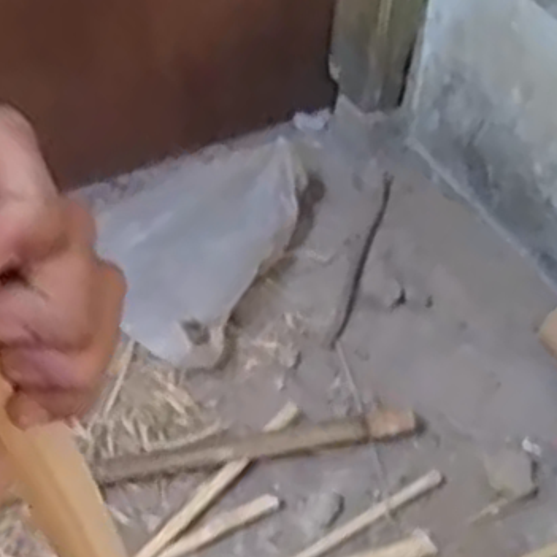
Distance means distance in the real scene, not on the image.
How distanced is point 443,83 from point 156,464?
60.4 cm

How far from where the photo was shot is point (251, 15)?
4.262 ft

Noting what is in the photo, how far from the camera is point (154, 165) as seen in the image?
4.405ft

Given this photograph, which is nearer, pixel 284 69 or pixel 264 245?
pixel 264 245

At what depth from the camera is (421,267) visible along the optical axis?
48.73 inches

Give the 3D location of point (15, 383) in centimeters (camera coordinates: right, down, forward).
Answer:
(-7.1, 2.8, 28.2)

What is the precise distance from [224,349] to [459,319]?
0.276 m

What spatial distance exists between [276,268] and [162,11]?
321 millimetres

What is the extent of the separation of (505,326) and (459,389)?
0.116 metres

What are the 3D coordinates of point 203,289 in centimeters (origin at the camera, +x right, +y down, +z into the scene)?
(-7.8, 1.2, 110.2)

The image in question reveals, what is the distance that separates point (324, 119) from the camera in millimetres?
1421

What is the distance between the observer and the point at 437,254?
1.262 m

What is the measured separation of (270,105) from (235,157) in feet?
0.612

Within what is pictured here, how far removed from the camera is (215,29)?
128.9cm

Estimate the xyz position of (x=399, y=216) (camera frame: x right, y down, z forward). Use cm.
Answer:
(15.0, -7.6, 129.8)

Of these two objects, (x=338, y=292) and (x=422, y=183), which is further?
(x=422, y=183)

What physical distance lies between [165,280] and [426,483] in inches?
13.58

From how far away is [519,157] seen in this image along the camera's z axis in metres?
1.197

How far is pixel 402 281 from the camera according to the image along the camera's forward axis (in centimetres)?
121.4

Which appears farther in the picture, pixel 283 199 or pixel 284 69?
pixel 284 69

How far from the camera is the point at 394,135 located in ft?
4.550
